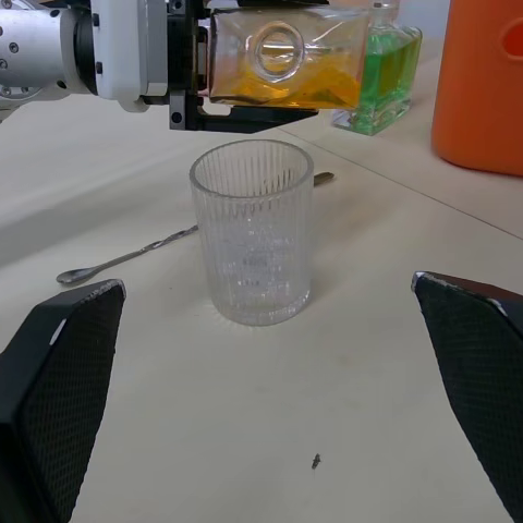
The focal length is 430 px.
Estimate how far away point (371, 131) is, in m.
0.450
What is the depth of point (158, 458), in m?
0.203
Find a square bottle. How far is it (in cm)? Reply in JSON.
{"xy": [286, 60], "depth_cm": 22.5}
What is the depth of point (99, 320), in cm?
8.5
